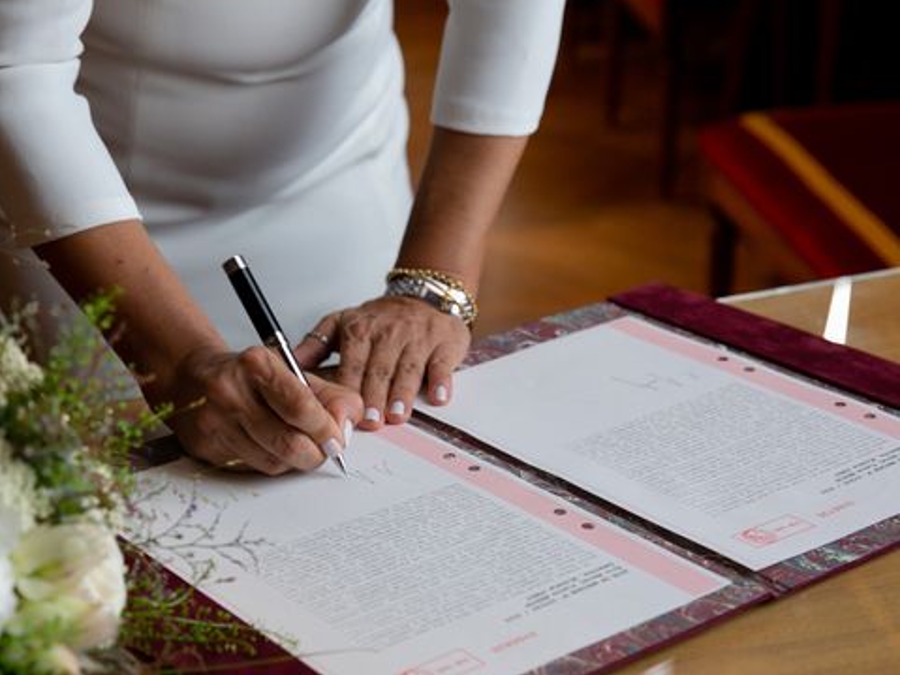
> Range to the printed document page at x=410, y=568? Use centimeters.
124.1
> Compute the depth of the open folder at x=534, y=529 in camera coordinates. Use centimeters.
127.9
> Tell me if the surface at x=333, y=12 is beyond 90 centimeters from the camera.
Yes.
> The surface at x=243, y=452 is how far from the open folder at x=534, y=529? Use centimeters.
16.6
